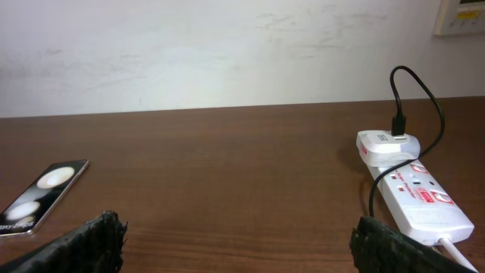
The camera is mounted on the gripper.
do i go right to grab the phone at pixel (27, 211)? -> no
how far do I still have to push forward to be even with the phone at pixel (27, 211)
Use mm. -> 200 mm.
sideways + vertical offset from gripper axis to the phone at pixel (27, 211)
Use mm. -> 309 mm to the left, 175 mm down.
